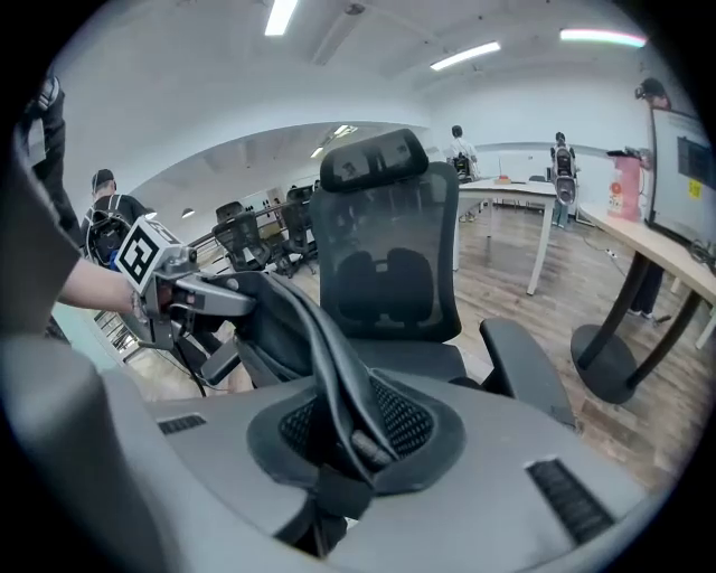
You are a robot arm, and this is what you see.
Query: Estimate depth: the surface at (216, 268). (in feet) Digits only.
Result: 7.4
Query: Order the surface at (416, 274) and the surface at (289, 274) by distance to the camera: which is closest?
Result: surface at (416, 274)
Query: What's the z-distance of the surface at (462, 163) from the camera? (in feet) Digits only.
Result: 7.1
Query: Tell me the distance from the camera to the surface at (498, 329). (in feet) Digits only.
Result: 0.8
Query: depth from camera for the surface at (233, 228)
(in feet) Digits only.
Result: 5.2
